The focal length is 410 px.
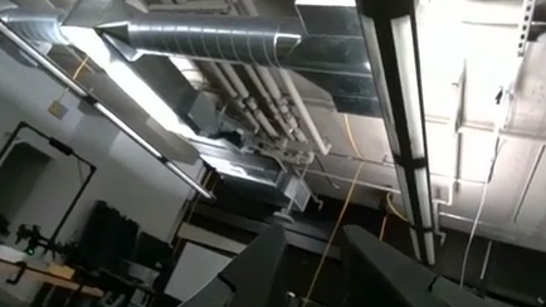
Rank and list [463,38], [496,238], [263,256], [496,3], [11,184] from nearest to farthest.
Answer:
1. [263,256]
2. [496,3]
3. [463,38]
4. [11,184]
5. [496,238]

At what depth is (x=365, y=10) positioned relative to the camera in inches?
61.19

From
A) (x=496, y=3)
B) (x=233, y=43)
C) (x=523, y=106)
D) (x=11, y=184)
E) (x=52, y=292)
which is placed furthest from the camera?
(x=11, y=184)

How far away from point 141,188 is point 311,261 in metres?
2.303

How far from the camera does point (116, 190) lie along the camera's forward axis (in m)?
4.865

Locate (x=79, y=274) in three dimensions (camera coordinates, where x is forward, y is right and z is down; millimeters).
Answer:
(3370, -1622, 1020)

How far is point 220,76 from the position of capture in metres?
3.737

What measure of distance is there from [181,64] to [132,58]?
2.198 ft

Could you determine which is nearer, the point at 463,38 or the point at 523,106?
the point at 463,38

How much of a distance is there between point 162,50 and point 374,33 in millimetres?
1735

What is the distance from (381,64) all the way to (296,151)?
2.721 meters

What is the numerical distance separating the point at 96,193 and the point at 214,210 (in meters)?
1.691

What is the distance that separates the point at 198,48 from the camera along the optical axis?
2727mm

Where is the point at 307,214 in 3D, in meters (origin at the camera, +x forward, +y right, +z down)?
(5.428, 0.461, 0.819)

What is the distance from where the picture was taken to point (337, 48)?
7.258 ft

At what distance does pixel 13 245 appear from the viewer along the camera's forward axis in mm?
3070

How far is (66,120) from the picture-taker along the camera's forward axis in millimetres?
4496

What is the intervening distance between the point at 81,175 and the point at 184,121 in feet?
3.807

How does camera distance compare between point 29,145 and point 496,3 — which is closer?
point 496,3

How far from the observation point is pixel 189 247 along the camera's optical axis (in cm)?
563.5

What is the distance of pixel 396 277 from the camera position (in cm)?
7.3

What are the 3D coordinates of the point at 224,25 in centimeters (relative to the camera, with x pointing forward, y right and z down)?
(252.6, -29.6, -77.7)

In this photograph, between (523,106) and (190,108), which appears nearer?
(523,106)
